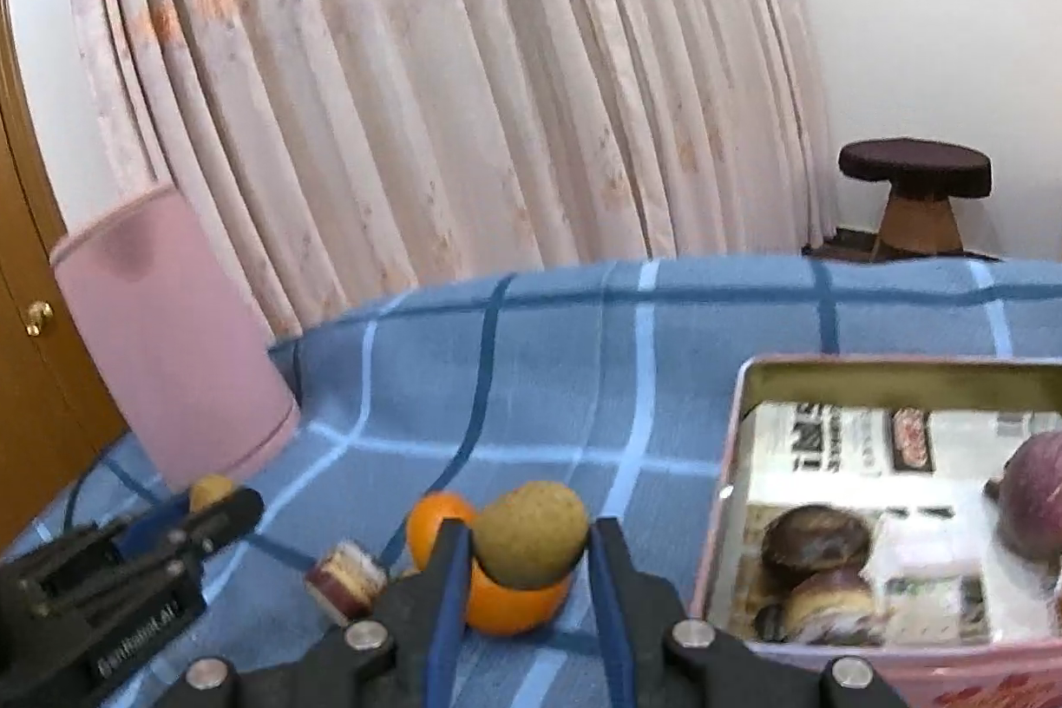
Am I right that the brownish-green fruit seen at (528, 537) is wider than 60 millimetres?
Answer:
No
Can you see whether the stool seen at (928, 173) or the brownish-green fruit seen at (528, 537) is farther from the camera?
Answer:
The stool
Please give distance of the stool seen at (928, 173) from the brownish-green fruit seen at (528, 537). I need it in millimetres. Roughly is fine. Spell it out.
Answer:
One thousand nine hundred thirty-five millimetres
